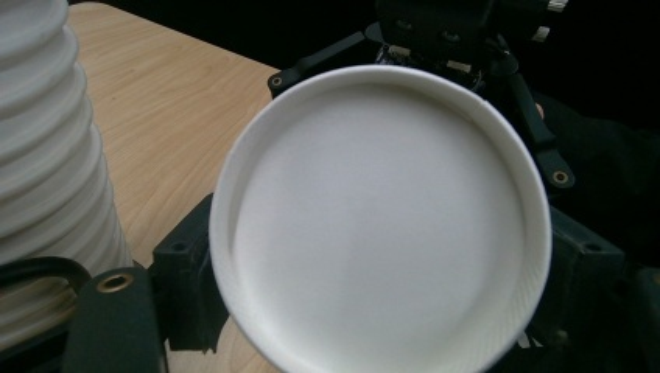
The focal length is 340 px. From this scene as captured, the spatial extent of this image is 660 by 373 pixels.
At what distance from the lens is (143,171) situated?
305 millimetres

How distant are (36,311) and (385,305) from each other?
130 mm

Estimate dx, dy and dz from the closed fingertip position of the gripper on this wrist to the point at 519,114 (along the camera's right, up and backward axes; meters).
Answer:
(0.067, 0.037, -0.023)

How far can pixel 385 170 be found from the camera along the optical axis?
71mm

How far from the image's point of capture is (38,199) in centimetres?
10.1

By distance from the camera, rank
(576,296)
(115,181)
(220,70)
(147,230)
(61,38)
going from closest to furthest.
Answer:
1. (576,296)
2. (61,38)
3. (147,230)
4. (115,181)
5. (220,70)

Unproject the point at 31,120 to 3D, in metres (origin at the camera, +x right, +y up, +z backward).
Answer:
(-0.081, 0.018, -0.091)

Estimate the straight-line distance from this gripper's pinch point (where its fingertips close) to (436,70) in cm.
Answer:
9.0

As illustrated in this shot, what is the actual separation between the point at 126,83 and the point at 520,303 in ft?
1.48

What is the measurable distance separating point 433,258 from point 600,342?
3.6 centimetres

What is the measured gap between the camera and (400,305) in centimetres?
7.1

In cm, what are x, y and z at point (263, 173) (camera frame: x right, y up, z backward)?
(-1.4, 0.3, -7.4)

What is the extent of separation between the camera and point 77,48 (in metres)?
0.10

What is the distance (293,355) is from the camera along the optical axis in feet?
0.23

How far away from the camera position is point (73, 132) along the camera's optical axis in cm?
10.7

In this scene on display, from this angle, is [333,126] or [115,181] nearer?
[333,126]

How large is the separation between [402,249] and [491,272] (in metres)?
0.02

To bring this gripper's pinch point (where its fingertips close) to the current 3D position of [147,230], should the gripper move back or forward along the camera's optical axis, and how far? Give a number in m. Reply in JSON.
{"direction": "forward", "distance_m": 0.150}

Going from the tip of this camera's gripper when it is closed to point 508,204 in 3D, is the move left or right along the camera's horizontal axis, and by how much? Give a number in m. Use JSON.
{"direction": "right", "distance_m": 0.026}

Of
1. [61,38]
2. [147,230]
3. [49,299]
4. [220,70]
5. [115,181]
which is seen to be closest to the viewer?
[61,38]

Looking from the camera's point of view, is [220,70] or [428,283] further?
[220,70]

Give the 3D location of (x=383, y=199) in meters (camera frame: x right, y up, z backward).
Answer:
(0.011, -0.003, -0.071)

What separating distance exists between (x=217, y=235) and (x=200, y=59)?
1.547 ft

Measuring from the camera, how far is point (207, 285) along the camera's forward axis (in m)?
0.07

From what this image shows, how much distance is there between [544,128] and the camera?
0.13m

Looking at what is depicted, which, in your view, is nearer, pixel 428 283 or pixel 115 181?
pixel 428 283

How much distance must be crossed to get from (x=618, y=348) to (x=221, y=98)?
1.393 feet
